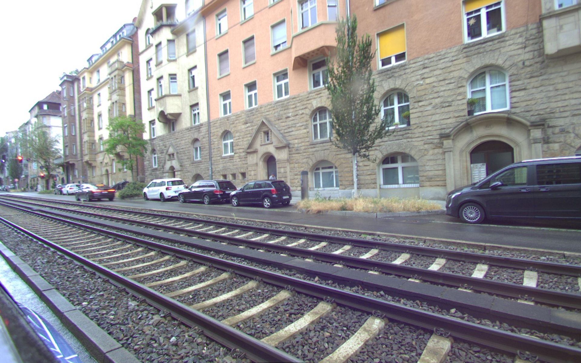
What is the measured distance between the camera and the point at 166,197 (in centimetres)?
2191

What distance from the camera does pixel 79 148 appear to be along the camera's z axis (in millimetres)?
50419

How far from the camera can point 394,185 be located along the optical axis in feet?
53.3

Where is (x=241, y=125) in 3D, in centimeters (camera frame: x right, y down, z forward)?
(-350, -419, 2351)

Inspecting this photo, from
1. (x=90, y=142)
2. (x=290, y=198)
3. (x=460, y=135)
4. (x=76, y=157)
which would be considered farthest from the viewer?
(x=76, y=157)

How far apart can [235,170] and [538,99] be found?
18649mm

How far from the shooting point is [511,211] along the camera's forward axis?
28.7 feet

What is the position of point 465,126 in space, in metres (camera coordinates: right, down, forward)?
(8.01, -2.33, 13.49)

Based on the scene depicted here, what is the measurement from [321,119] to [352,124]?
20.5 ft

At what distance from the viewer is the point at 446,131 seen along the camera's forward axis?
46.1 ft

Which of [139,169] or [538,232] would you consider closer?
[538,232]

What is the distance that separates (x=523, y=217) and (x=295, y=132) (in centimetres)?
1352

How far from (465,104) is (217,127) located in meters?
18.4

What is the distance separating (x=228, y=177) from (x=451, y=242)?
1667 centimetres

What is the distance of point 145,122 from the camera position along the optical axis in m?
34.3

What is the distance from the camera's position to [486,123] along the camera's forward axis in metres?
13.1

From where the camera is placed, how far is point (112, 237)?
8.71m

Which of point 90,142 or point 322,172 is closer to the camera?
point 322,172

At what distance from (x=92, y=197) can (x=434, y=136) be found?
2468 centimetres

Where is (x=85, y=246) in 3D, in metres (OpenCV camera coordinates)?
(-5.24, 1.68, 7.89)

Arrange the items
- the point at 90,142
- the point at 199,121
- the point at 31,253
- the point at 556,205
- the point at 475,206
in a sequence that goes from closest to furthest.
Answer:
1. the point at 31,253
2. the point at 556,205
3. the point at 475,206
4. the point at 199,121
5. the point at 90,142

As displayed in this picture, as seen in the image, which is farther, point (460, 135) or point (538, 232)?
point (460, 135)

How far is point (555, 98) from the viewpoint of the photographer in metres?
11.6
